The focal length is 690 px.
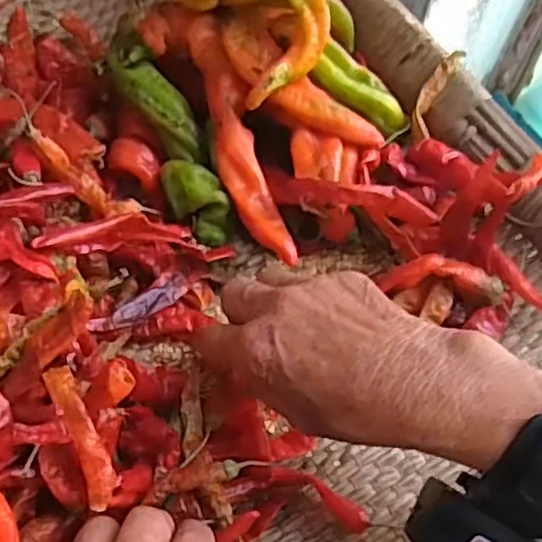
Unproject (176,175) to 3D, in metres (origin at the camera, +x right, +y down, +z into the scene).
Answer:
(-0.059, -0.057, 0.437)

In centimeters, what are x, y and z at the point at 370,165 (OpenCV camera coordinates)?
(5.9, -6.1, 43.2)

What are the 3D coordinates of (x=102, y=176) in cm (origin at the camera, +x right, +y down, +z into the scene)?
(-11.1, -6.0, 45.9)

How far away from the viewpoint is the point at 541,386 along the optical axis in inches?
11.05

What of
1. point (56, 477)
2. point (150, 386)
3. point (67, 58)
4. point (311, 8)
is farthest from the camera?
point (67, 58)

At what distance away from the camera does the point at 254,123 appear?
47.0 centimetres

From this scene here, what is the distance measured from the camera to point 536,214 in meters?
0.432

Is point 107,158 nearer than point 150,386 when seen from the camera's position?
No

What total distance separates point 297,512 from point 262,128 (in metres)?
0.249

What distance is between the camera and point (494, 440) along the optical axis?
26.6 cm

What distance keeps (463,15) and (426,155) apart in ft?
1.789

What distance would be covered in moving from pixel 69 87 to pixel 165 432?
0.291 meters

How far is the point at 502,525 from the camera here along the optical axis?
285 mm

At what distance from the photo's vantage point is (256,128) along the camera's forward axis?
472mm

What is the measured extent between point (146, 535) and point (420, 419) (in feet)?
0.405

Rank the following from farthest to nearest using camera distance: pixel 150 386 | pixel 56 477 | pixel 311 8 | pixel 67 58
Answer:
pixel 67 58, pixel 311 8, pixel 150 386, pixel 56 477

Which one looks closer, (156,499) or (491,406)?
(491,406)

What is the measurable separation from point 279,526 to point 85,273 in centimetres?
18.0

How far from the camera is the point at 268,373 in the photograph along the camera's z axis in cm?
30.6

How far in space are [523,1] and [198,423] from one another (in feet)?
2.691

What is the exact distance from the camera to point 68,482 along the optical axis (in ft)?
1.000

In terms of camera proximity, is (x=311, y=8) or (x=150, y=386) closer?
(x=150, y=386)

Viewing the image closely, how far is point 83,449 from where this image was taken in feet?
0.950
